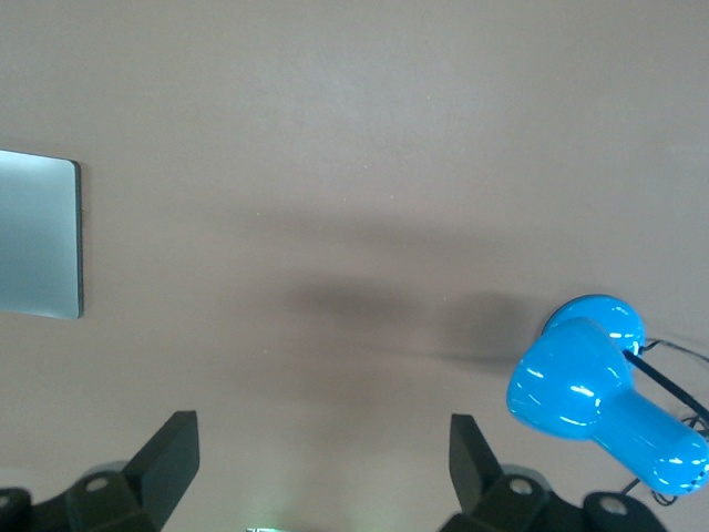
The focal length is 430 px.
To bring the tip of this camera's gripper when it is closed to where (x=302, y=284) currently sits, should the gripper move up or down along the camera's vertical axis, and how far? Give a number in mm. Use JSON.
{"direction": "up", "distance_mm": 38}

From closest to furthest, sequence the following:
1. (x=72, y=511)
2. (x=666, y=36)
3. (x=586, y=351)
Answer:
(x=72, y=511)
(x=586, y=351)
(x=666, y=36)

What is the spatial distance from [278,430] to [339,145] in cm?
41.4

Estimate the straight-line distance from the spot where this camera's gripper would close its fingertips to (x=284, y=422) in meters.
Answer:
0.501

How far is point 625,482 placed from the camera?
65.2 cm

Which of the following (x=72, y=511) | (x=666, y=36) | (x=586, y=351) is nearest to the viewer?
(x=72, y=511)

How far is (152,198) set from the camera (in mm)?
544

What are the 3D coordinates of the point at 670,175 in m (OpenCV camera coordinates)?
(0.396, -0.116, 0.536)

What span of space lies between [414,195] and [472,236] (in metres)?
0.093

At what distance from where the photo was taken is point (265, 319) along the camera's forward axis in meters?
0.585

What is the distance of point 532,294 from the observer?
0.576 meters

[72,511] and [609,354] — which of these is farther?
[609,354]

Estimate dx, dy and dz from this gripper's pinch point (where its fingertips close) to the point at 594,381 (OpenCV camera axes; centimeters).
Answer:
(20.2, 3.2, 17.9)

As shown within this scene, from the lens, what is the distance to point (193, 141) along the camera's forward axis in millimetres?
526

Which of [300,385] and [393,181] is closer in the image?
[393,181]

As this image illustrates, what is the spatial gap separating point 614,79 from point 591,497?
1.821ft

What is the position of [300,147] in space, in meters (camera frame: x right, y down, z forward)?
(-0.070, -0.148, 0.528)

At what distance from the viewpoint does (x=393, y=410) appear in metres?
0.621

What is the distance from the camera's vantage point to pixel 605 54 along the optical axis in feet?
1.644

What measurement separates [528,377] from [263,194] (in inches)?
14.58

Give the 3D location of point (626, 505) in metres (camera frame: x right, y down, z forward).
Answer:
(0.059, 0.052, 0.093)

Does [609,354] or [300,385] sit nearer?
[609,354]

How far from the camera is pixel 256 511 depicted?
667mm

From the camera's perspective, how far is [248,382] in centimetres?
60.9

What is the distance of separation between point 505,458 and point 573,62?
54.9 centimetres

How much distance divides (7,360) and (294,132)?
0.518m

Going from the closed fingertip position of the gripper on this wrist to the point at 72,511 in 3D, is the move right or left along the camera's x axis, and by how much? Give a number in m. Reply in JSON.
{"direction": "left", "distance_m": 0.053}
